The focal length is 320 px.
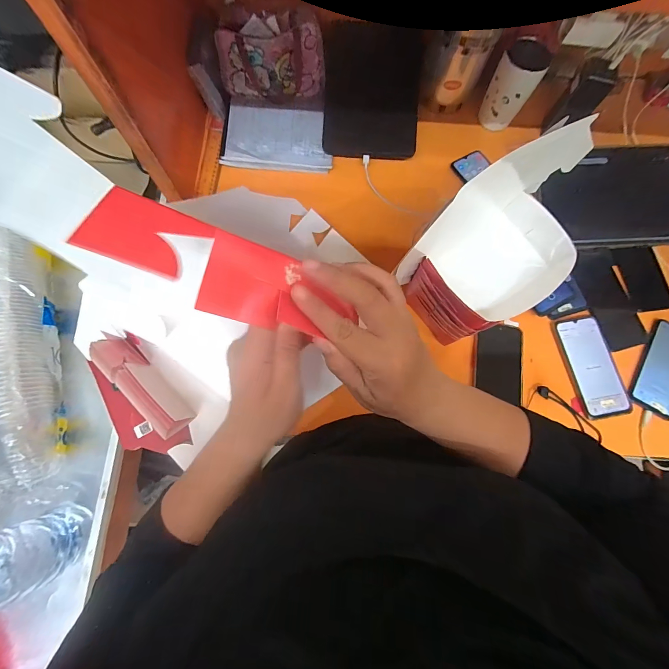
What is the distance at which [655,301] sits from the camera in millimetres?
584

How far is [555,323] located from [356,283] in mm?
513

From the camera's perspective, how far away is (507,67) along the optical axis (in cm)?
56.6

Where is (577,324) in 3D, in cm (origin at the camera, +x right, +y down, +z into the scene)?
(42.4, -1.8, 56.5)

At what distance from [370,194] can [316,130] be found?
164mm

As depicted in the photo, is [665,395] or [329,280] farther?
[665,395]

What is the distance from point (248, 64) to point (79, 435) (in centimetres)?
68.3

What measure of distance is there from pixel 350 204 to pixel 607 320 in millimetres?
516

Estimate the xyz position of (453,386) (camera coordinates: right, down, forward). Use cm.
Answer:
(10.0, 4.4, 27.3)

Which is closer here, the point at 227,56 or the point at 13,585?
the point at 13,585

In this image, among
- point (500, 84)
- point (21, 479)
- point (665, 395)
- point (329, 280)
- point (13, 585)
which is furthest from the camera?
point (500, 84)

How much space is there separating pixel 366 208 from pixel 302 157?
6.24 inches

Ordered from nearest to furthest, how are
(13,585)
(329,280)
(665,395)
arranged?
(329,280) < (13,585) < (665,395)

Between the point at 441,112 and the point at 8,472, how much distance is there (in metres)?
0.96

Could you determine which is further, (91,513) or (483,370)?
(483,370)

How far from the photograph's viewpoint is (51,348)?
50.1cm

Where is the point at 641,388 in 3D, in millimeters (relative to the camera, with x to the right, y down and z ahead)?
(517, 91, 546)

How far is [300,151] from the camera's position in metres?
0.62

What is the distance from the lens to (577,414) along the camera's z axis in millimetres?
531

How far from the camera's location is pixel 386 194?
0.62m

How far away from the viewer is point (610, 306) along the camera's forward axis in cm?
59.3

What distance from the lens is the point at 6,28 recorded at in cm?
41.0

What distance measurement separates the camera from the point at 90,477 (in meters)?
0.50
